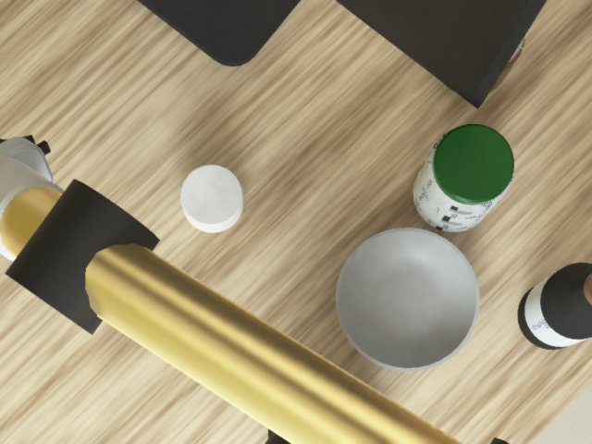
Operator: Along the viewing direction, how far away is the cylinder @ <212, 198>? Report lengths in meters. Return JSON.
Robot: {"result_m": 1.36}
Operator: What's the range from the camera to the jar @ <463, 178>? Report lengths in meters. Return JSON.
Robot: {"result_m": 1.26}
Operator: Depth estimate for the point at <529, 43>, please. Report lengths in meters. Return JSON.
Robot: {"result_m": 1.44}
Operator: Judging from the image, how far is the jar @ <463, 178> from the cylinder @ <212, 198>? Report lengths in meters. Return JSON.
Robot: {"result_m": 0.23}
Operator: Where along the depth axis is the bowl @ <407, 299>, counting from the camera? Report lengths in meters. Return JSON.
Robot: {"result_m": 1.39}
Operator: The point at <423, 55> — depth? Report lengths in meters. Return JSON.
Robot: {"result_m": 1.28}
